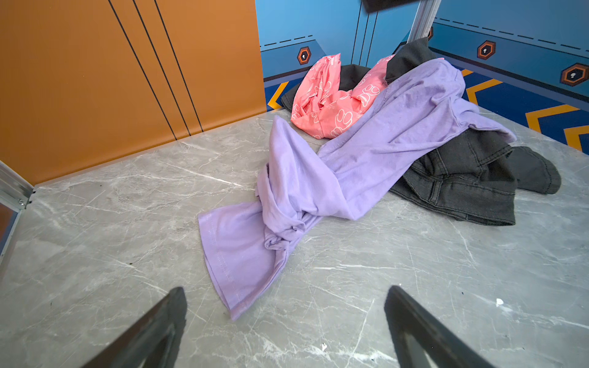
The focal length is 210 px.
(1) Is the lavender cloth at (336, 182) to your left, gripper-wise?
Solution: No
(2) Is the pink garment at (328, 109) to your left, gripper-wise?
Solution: No
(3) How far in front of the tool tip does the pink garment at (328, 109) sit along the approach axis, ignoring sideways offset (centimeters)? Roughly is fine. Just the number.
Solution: 44
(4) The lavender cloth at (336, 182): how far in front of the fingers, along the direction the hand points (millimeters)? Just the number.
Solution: 231
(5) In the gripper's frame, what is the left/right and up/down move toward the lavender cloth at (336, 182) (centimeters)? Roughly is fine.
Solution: right by 8, down by 6
